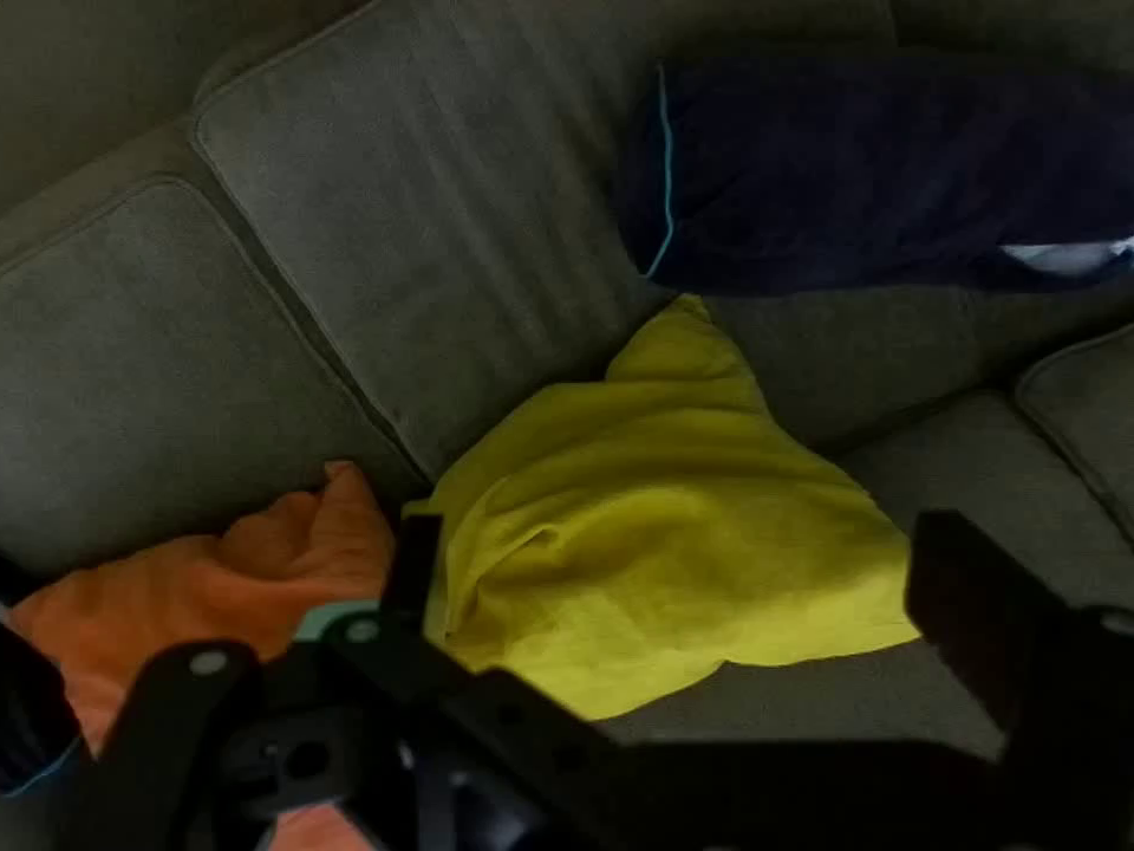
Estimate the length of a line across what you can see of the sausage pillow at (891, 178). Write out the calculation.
True span ≈ 17.6 cm
Opposite edges: (886, 287), (899, 47)
Apparent span = √((899 - 886)² + (287 - 47)²) = 240 px
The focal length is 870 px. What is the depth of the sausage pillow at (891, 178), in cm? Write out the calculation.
Depth = focal length × true span / apparent span = 870 × 17.6 / 240 = 63.8 cm
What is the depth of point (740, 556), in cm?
64.8
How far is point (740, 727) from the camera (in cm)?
75.6
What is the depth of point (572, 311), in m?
0.824
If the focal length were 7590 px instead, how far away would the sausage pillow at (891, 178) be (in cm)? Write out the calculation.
Depth = focal length × true span / apparent span = 7590 × 17.6 / 240 = 556.6 cm
